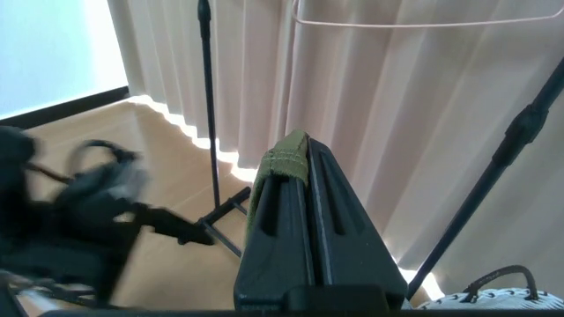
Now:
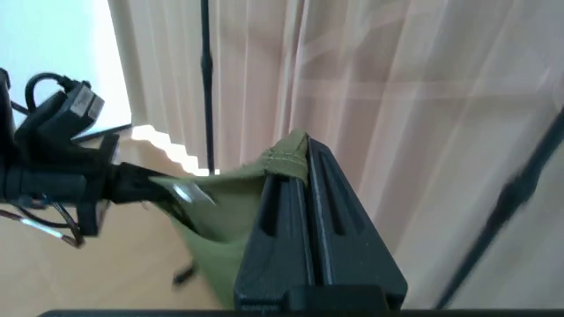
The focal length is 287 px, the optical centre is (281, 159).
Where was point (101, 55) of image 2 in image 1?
[93, 20]
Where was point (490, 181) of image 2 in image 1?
[494, 133]
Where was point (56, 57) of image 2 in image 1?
[46, 22]
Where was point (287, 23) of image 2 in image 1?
out of view
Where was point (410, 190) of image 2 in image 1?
[413, 146]
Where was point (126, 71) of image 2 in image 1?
[120, 35]
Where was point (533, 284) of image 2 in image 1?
[531, 234]
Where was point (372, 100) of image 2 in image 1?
[376, 52]
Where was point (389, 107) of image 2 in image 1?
[394, 59]
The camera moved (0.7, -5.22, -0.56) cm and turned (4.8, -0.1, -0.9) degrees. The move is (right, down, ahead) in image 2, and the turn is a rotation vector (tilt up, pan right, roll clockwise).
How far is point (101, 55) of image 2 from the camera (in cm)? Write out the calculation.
In image 1: (93, 20)
Lens distortion: small
With the camera's turn undone = (93, 20) rotated by (-4.8, 0.1, 0.9) degrees = (102, 46)
Parallax in y = 46 − 55 = -9 px, too small to triangulate
Depth by eye ≈ 158.1 cm
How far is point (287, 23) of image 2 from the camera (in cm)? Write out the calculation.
In image 1: out of view, so can't triangulate
Depth by eye ≈ 79.7 cm
